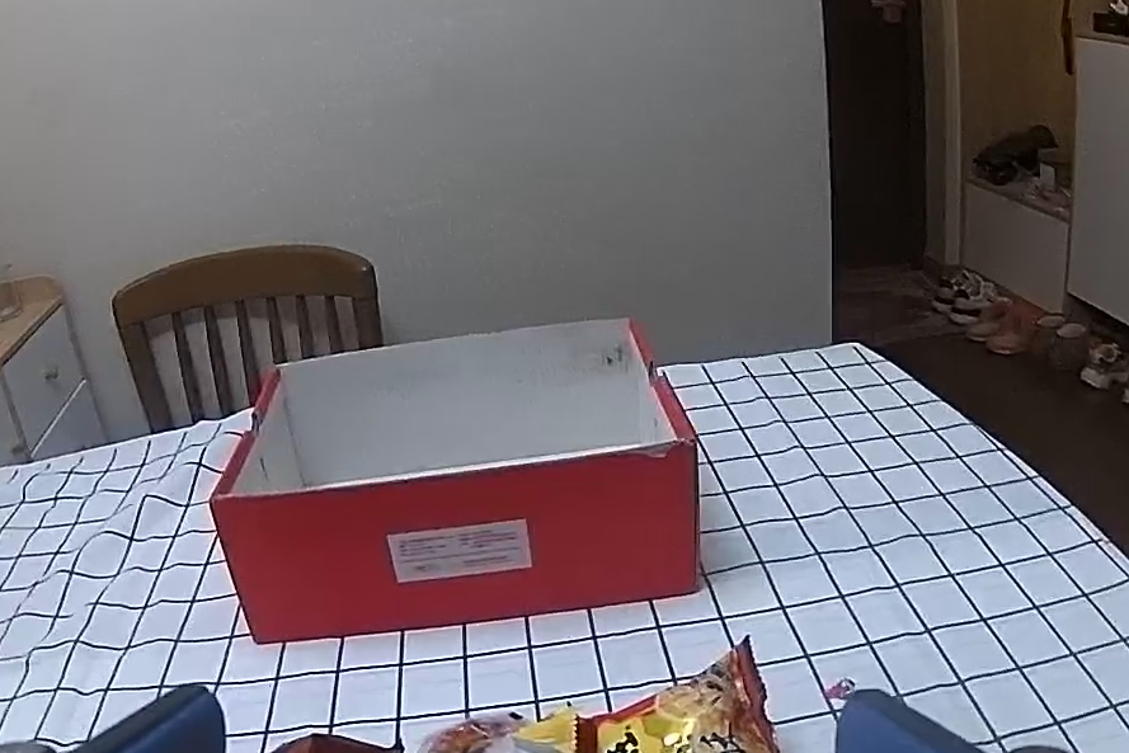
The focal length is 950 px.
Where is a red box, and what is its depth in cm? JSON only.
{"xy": [494, 473], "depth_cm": 51.3}
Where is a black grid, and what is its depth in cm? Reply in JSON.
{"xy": [875, 541], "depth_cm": 59.5}
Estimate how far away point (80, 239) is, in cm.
134.3
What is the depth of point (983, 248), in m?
2.930
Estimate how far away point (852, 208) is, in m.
3.134
